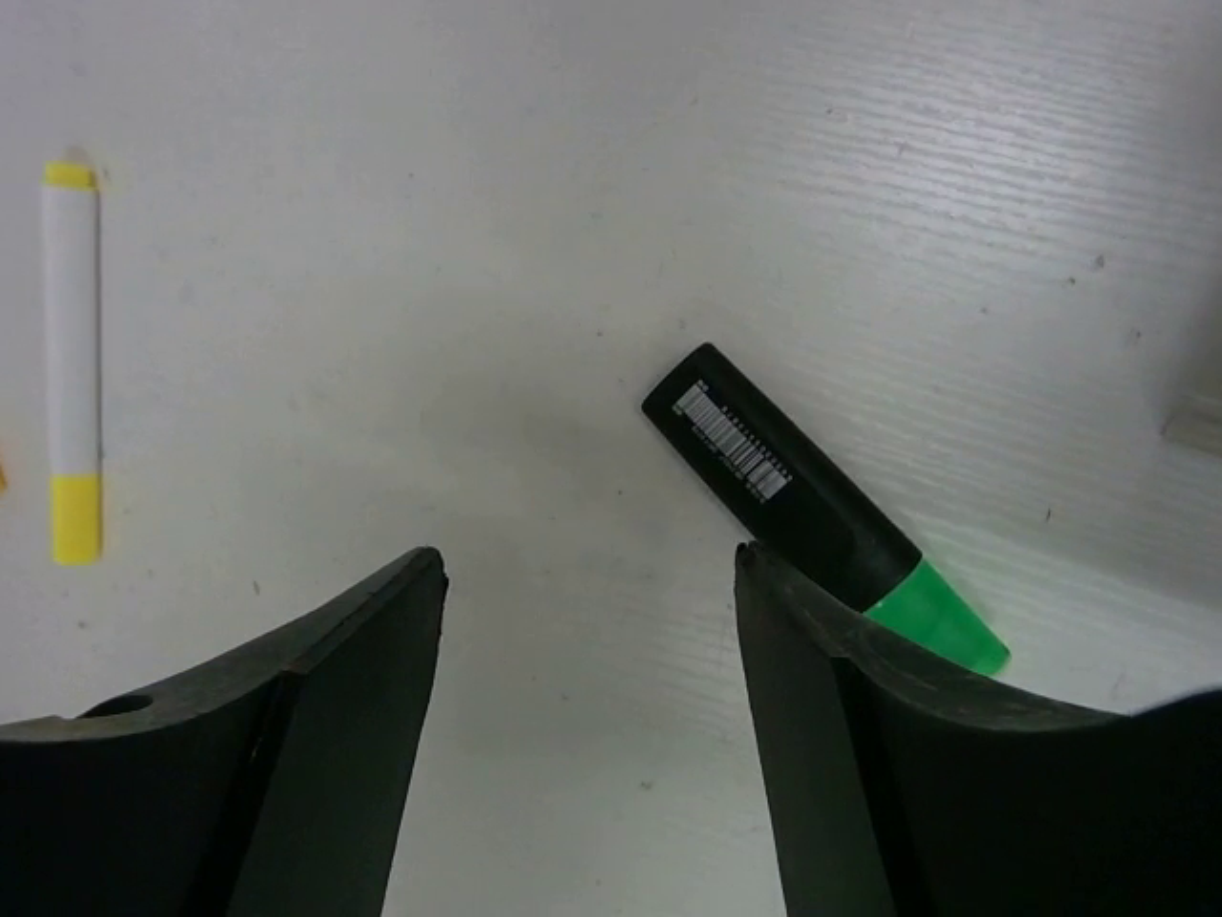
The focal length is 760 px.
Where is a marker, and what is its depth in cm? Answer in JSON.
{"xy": [69, 186], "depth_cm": 21.7}
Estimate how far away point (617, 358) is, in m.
0.195
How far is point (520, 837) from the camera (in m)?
0.231
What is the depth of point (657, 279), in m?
0.189
